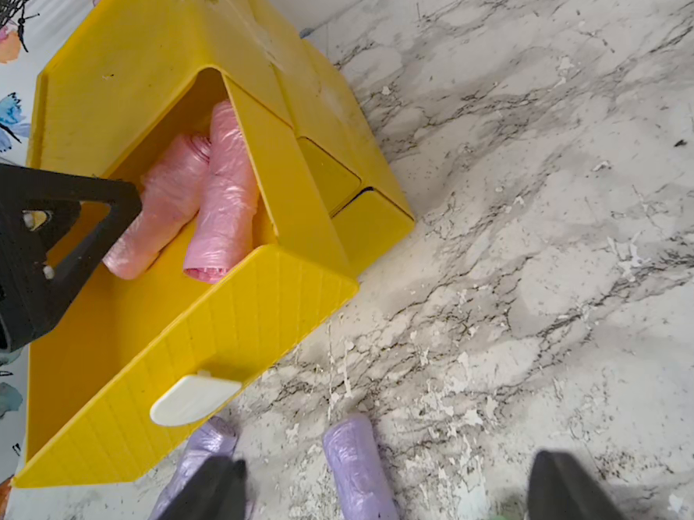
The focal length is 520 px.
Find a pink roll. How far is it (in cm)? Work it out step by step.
Position in the image: (174, 182)
Edges: (129, 279), (197, 136)
Apparent size = sqrt((197 - 129)^2 + (279 - 136)^2) = 158 px
True size ≈ 10.3 cm
Depth = focal length * true size / apparent size = 520 * 10.3 / 158 = 33.9 cm
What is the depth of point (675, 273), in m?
0.32
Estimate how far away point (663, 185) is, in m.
0.34
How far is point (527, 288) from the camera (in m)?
0.37
